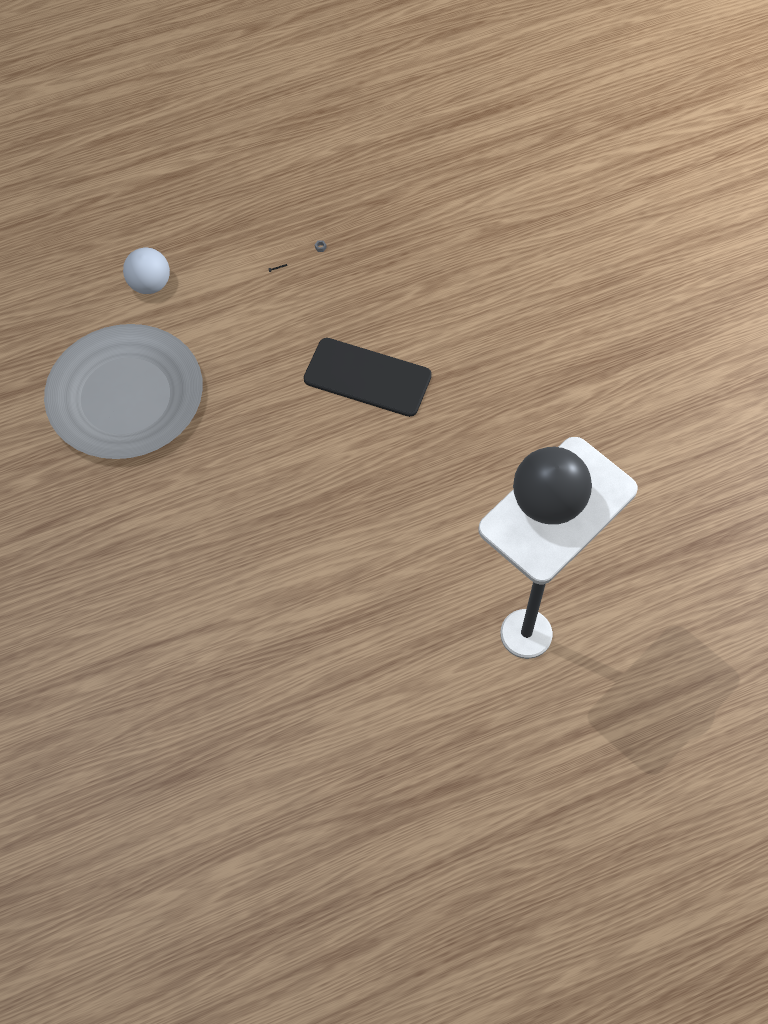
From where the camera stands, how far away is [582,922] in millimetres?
1276

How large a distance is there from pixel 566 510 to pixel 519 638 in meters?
0.351

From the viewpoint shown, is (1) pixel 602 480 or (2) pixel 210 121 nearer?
(1) pixel 602 480

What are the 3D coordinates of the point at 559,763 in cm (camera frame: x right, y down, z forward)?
(18.3, 26.3, 134.7)

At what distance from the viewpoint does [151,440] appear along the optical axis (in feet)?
4.947

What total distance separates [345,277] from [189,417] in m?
0.280

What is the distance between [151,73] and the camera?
1783 millimetres

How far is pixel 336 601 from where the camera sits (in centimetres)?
143.0

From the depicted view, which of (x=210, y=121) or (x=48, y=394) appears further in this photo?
(x=210, y=121)

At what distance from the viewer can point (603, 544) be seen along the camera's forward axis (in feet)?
4.786

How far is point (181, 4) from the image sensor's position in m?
1.841

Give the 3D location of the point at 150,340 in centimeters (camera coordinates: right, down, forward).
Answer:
(-28.4, -20.9, 157.0)

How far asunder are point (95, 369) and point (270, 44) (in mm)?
572

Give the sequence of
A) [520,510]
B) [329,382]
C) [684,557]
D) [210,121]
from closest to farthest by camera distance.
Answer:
[520,510] → [684,557] → [329,382] → [210,121]

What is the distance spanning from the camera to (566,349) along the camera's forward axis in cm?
157.6

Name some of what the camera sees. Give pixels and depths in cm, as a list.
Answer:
- phone (368, 377): 155.0 cm
- ball (552, 485): 106.9 cm

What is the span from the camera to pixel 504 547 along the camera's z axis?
3.653 ft

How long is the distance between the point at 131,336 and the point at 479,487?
465 mm
